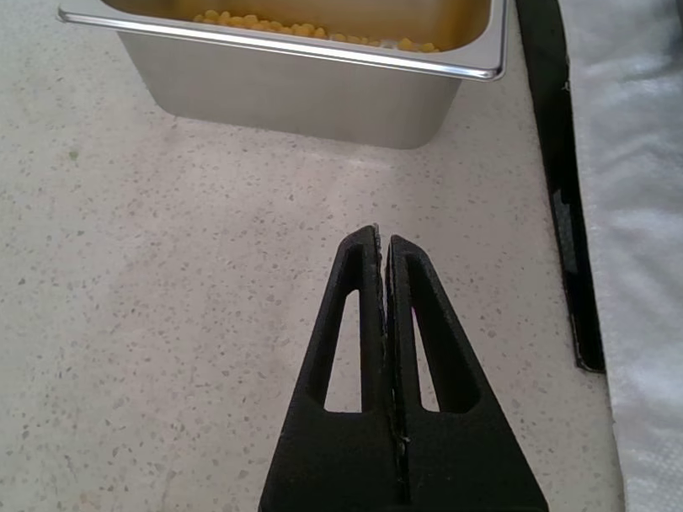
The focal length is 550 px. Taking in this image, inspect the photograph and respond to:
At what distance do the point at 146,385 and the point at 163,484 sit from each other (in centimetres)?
5.0

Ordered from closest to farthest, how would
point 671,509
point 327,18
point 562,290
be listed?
point 671,509 < point 562,290 < point 327,18

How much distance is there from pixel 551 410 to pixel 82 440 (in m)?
0.23

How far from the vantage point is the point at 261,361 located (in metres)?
0.28

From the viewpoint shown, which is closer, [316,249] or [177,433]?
[177,433]

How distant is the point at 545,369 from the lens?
0.28m

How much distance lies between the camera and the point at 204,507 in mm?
239

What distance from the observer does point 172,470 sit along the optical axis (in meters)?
0.25

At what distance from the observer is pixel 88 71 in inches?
15.69

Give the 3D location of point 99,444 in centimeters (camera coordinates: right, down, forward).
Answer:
(-11.5, 9.0, 25.3)

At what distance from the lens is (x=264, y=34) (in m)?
0.30

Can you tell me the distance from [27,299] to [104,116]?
0.476ft

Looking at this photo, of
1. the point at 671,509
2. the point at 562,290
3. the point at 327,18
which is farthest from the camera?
the point at 327,18

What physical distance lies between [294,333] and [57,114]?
0.779 ft

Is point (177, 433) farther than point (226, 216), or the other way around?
point (226, 216)

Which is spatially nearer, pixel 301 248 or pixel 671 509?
pixel 671 509

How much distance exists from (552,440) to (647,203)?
16.4cm

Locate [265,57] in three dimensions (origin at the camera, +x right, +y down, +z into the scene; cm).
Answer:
(-4.3, -11.2, 31.0)

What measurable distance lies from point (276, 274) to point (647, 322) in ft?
0.66

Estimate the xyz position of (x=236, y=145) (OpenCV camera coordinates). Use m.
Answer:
(-0.070, -0.073, 0.361)

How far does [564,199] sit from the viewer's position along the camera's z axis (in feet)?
1.12

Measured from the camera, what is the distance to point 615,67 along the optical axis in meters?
0.40

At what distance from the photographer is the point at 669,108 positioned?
37.5 cm
